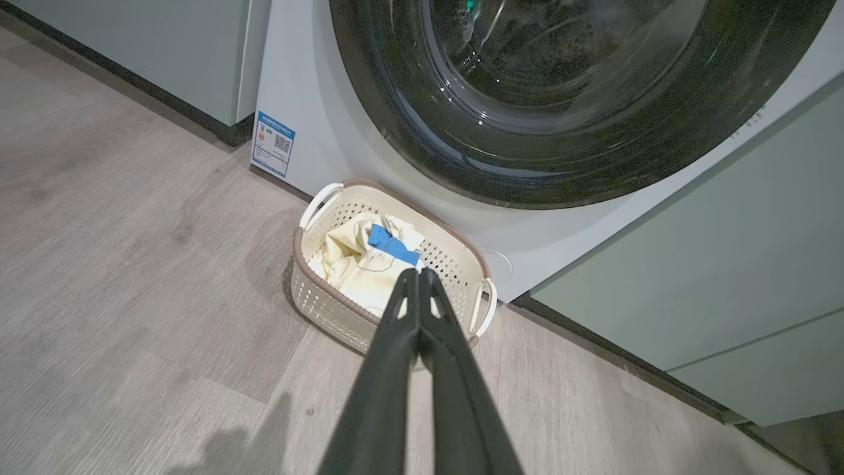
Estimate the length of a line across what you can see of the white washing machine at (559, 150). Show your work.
Real size ~ 72.0 cm
Endpoints: (253, 150), (733, 150)
Size in the image = 733 - 253 = 480 px
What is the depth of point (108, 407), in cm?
34.1
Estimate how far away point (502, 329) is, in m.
0.681
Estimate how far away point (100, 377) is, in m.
0.354
